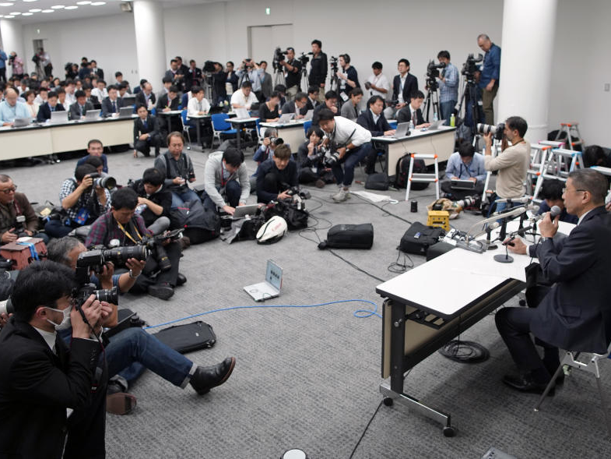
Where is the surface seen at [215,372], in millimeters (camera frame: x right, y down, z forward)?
(-486, 770, 3034)

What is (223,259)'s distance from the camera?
16.9 ft

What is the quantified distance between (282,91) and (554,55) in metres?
4.87

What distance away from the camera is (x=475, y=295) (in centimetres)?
276

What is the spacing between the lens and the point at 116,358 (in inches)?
111

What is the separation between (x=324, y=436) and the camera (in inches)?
108

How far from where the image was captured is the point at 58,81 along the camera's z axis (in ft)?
51.9

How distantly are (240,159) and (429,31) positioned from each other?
656 centimetres

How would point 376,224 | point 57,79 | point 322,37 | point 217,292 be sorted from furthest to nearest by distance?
point 57,79
point 322,37
point 376,224
point 217,292

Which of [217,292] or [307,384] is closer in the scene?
[307,384]

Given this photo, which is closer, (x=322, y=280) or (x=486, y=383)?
(x=486, y=383)

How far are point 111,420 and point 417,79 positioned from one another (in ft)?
30.8

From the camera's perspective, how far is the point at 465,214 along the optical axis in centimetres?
634

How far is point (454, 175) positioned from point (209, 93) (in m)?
10.1

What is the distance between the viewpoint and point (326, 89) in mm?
12957

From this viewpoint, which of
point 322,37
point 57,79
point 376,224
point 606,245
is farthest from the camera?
point 57,79

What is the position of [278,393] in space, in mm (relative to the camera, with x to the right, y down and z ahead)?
(-150, 897, 3099)

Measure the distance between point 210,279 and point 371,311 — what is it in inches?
56.3

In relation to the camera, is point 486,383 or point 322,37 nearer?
point 486,383

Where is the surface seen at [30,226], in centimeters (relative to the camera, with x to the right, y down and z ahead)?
(-230, -3, 472)

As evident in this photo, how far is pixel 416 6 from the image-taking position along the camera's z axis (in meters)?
10.7

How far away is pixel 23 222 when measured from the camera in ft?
15.4

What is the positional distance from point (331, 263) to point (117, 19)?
661 inches
